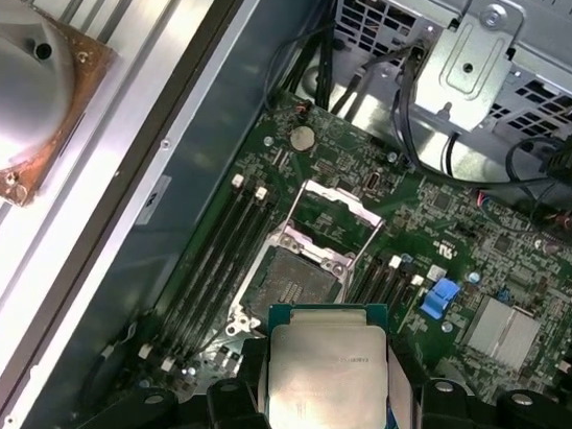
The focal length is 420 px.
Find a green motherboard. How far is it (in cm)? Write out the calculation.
Position in the image: (501, 335)
Opposite edges: (206, 211), (547, 387)
Span in the image = sqrt((547 - 206)**2 + (387 - 211)**2) = 384 px
Actual span ~ 29.9 cm
Distance = focal length * actual span / span in the image = 420 * 29.9 / 384 = 32.7 cm
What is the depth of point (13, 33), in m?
0.314
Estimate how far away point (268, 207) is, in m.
0.326
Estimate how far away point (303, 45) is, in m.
0.356
